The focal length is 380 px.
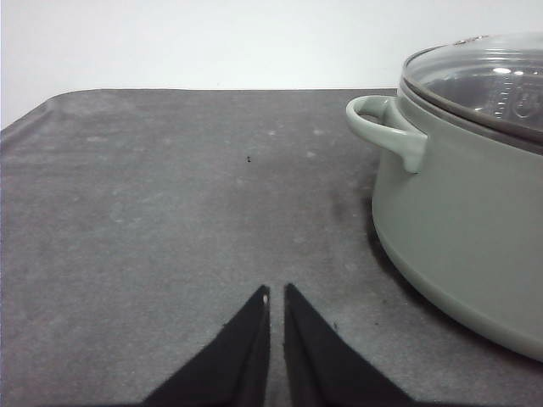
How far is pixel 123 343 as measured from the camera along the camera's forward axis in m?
0.246

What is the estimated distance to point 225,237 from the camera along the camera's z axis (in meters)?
0.339

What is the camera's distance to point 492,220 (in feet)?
0.640

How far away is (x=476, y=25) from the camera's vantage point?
66.9 cm

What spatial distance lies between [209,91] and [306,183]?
374mm

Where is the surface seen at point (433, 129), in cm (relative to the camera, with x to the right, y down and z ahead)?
(8.3, -4.1, 21.4)

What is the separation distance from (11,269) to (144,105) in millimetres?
391

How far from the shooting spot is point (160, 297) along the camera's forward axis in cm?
28.0

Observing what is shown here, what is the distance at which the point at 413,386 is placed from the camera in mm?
223

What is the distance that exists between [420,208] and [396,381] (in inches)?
4.02

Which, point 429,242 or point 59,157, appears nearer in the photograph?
point 429,242

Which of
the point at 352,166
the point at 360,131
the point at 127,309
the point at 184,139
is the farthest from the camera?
the point at 184,139

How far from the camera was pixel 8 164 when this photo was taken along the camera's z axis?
1.492 feet

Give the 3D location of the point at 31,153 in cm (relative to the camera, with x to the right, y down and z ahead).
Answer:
(-30.9, -6.1, 47.8)

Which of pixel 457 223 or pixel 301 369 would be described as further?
pixel 457 223

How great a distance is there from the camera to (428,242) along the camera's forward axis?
23.2cm

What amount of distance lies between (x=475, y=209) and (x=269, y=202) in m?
0.219
